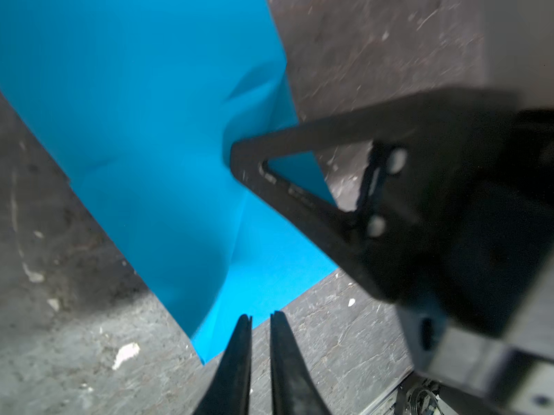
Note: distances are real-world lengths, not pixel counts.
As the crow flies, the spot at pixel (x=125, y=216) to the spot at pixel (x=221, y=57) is 2.8 inches.
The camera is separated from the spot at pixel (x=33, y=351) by 3.3 inches.
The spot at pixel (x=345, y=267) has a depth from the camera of 3.5 inches.
